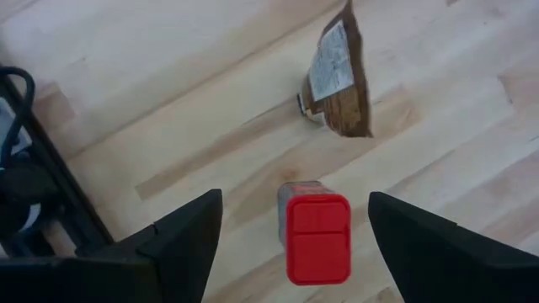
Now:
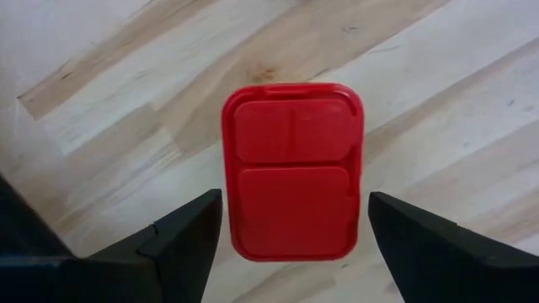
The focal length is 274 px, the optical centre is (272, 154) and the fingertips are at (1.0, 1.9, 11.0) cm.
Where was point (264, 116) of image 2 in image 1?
[307, 210]
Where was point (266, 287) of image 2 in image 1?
out of view
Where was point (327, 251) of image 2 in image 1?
[336, 278]
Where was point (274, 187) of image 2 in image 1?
[311, 245]
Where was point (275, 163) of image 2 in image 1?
[312, 233]
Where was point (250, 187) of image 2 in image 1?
[299, 245]
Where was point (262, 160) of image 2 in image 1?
[306, 231]
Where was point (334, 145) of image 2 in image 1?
[337, 224]
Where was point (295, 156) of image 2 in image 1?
[320, 229]
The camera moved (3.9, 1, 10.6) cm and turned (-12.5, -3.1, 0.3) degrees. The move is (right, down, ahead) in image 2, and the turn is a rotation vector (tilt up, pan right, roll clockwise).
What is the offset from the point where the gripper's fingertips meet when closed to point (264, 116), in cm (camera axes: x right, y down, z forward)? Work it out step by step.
Match in image 1: (307, 210)
Lens distortion: small
Without the rotation = (307, 210) rotated by (12.5, 3.1, -0.3) degrees = (322, 149)
Parallax in x = 322 - 264 = 58 px
Pixels from centre = 322 - 272 = 50 px
Depth = (focal length * move right - pixels from centre * move ahead) / parallax = (274 * 3.9 - 50 * 10.6) / 58 = (1068.6 - 530) / 58 = 538.6 / 58 = 9.3 cm
Right of the camera = (x - centre x) * depth / focal length = (264 - 272) * 9.3 / 274 = -0.3 cm
Down from the camera = (y - centre y) * depth / focal length = (116 - 154) * 9.3 / 274 = -1.3 cm
Offset = (right, down, depth) - fingertips = (-0.3, -1.3, 9.3) - (1.0, 1.9, 11.0) = (-1.3, -3.2, -1.7) cm
If I closed now, would that point be between the fingertips? no
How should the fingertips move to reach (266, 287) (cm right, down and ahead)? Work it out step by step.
Match in image 1: out of view, so can't triangulate
Depth by eye: about 22.7 cm
Right of the camera = (x - centre x) * depth / focal length = (266 - 272) * 22.7 / 274 = -0.5 cm
Down from the camera = (y - centre y) * depth / focal length = (287 - 154) * 22.7 / 274 = 11.0 cm
Offset = (right, down, depth) - fingertips = (-0.5, 11.0, 22.7) - (1.0, 1.9, 11.0) = (-1.5, 9.1, 11.7) cm
If I closed now, would that point be between the fingertips? no
